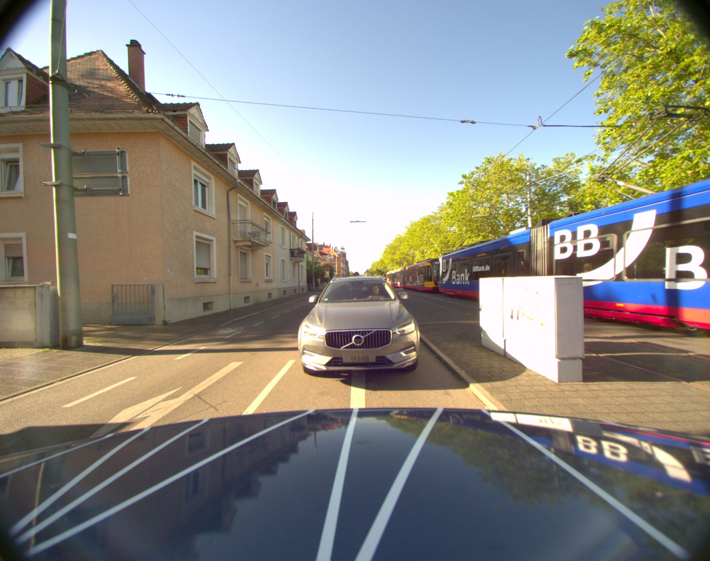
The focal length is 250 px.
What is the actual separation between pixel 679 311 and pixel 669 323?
0.49 m

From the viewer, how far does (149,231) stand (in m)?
9.19

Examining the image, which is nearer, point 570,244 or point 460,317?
point 570,244

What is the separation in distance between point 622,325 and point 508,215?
84.4ft

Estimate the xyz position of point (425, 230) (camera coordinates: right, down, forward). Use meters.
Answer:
(12.57, -9.59, 45.19)

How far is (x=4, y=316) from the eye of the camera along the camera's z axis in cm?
580

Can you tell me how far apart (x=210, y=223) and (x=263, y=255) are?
6.75 m

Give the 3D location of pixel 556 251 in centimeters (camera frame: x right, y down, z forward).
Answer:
(672, -109, 839)

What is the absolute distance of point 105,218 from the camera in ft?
30.1

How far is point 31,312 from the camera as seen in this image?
5.78m

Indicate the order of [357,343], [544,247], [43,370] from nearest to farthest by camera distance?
[357,343] → [43,370] → [544,247]

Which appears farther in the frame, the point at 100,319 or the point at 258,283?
the point at 258,283

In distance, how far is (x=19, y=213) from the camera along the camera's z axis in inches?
362

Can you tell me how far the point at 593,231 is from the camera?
23.3ft

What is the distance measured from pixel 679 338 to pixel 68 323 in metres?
14.1

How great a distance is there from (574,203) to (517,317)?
1107 inches

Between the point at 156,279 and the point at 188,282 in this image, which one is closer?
the point at 156,279

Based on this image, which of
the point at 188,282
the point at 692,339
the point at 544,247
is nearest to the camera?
the point at 692,339

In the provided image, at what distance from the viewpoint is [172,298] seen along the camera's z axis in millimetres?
9761

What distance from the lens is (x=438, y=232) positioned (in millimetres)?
41633

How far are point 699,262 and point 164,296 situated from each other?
14777 mm

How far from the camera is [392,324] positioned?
149 inches

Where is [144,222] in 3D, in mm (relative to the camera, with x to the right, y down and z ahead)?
(-7819, -2252, 9187)
